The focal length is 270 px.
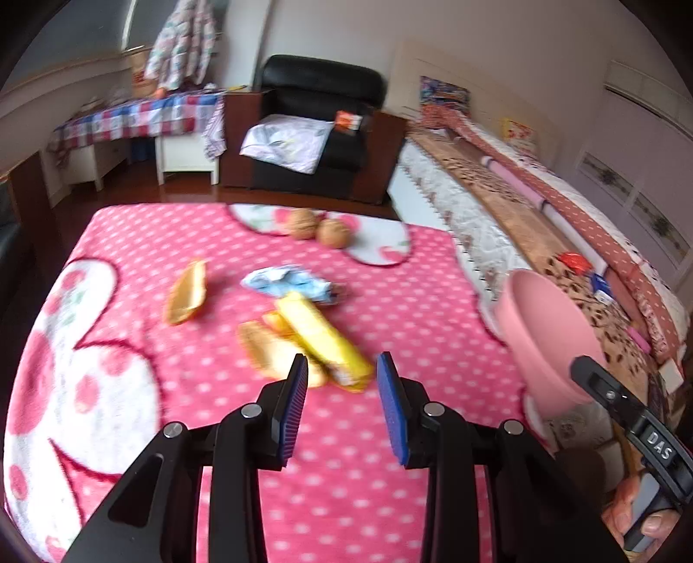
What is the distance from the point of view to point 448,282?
12.22 inches

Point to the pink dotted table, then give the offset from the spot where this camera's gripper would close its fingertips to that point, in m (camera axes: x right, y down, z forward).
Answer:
[390,485], offset (0.032, 0.097, 0.017)

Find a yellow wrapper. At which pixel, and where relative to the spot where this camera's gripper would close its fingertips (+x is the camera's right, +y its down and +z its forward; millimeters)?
(323, 336), offset (-16, -4, 66)

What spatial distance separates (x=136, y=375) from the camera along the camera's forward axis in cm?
15.0

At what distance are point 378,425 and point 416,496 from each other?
0.207 feet

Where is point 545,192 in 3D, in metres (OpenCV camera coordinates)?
(0.690, -0.351, 0.676)

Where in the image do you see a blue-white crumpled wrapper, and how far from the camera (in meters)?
(288, 281), 0.227 meters

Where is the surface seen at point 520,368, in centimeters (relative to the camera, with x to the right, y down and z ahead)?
(19.2, 8.1, 23.8)

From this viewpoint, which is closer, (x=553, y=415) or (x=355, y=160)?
(x=553, y=415)

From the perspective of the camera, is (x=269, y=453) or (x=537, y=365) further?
(x=537, y=365)

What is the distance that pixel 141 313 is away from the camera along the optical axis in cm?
18.5

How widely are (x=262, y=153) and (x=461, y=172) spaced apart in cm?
89.8

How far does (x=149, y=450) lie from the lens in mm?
51

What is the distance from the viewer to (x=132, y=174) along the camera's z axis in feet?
4.065

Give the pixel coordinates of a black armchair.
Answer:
(342,153)

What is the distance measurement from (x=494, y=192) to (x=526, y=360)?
2.208ft

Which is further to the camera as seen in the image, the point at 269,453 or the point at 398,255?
the point at 398,255

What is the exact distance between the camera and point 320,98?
1320 millimetres

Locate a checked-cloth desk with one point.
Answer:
[143,116]

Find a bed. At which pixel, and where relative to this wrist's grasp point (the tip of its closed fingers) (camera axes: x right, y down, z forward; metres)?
(542, 216), offset (0.648, -0.290, 0.543)

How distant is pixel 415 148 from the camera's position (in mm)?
1107

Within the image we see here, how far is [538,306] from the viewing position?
0.362 metres

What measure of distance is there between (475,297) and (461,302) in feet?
0.074
